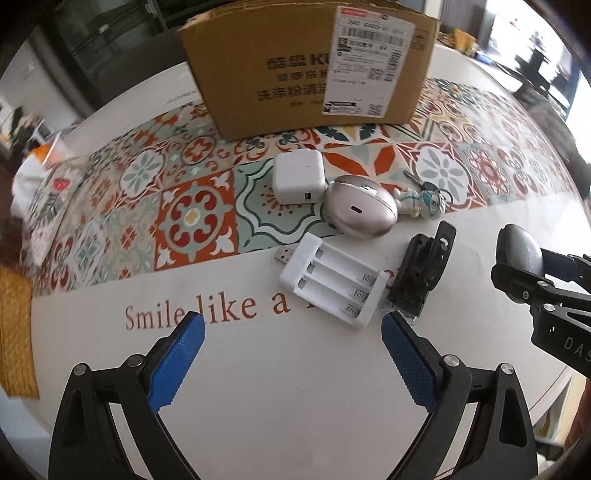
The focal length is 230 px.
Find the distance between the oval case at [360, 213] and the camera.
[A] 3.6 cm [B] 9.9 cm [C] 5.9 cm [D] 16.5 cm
D
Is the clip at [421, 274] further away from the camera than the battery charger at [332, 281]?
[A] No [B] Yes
A
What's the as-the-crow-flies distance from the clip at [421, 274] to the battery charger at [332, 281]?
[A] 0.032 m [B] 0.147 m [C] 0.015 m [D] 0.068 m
D
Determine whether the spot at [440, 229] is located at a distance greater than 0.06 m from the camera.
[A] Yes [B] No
A
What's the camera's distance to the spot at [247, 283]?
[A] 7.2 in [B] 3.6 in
A
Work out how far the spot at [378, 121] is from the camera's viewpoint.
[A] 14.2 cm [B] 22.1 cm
B
